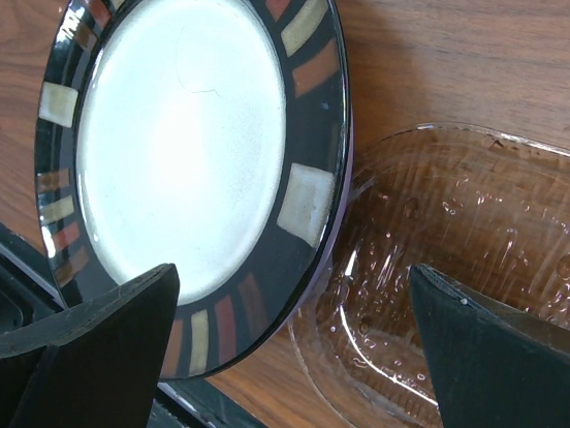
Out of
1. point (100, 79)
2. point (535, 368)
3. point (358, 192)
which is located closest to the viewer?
point (535, 368)

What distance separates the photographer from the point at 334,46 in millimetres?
135

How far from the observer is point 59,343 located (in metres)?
0.077

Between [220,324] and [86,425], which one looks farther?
[220,324]

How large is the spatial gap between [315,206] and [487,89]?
0.095m

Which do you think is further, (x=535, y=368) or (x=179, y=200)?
(x=179, y=200)

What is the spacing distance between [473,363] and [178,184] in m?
0.157

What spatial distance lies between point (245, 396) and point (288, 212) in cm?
14.4

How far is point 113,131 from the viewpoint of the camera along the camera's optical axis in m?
0.237

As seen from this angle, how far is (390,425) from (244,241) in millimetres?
115

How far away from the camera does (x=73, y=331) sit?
8.5 cm

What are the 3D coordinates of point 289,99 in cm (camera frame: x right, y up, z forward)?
(0.2, 4.3, 15.4)

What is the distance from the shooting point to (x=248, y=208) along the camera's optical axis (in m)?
0.174

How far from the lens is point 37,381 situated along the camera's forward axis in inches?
2.76

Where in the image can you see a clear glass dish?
[473,280]

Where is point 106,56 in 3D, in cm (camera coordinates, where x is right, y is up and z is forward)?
(-10.2, 9.0, 23.6)

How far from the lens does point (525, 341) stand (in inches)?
2.95

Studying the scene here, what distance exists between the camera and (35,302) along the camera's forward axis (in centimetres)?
35.3
